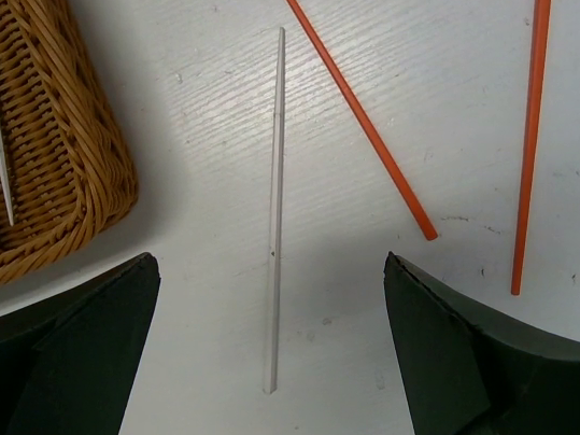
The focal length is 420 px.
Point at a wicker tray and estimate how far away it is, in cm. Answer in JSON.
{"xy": [84, 169], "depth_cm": 21.8}
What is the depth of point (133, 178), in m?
0.268
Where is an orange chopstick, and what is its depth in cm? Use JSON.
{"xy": [404, 187], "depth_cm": 24.8}
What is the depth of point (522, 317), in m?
0.252
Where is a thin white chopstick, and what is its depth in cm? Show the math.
Position in the image: (280, 103)
Opposite edges: (270, 393), (282, 28)
Apparent size = √((282 − 270)² + (393 − 28)²) = 365 px
Real size ≈ 23.2 cm
Depth = focal length × real size ÷ apparent size = 420 × 23.2 ÷ 365 = 26.7 cm
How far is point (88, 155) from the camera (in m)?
0.213
